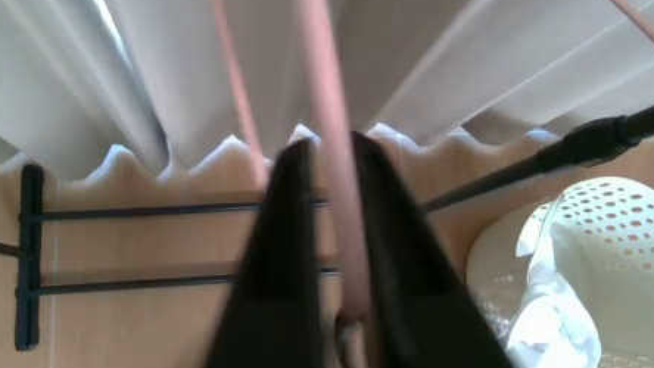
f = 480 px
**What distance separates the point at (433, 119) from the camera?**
104.9cm

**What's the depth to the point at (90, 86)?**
67.8cm

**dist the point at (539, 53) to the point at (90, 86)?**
65.2cm

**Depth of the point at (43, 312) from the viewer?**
98.5cm

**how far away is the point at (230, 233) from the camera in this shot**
110.3cm

